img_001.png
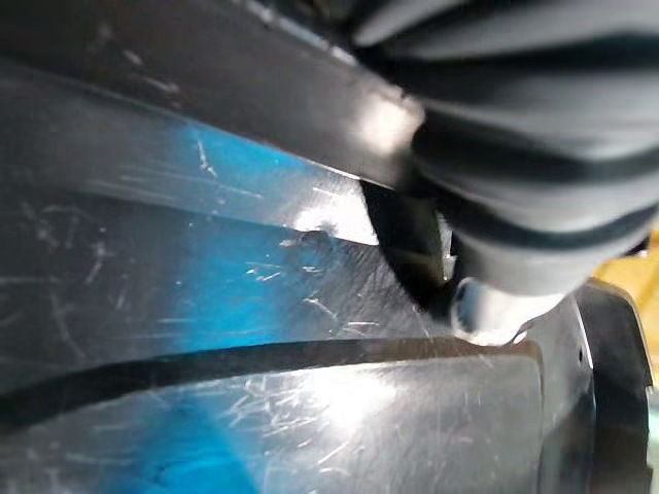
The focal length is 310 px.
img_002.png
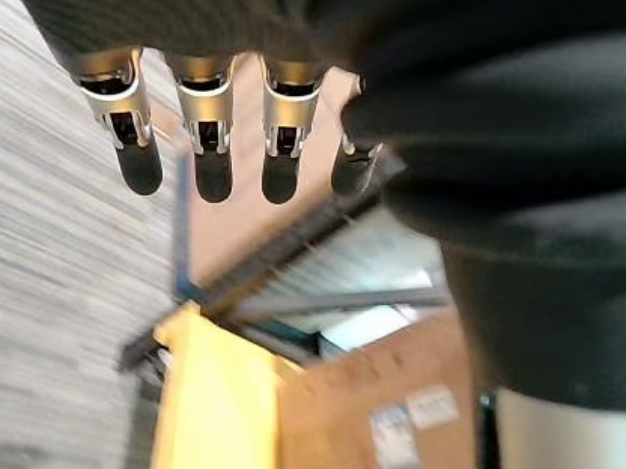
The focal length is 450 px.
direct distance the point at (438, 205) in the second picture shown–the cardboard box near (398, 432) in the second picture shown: 446 millimetres
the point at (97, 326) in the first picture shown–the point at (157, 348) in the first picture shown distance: 13 millimetres
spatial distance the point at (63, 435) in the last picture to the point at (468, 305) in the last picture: 635 millimetres
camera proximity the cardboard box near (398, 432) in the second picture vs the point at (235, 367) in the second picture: The cardboard box near (398, 432) in the second picture
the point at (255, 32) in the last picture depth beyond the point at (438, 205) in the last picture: 21 millimetres
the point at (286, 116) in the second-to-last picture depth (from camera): 69 millimetres
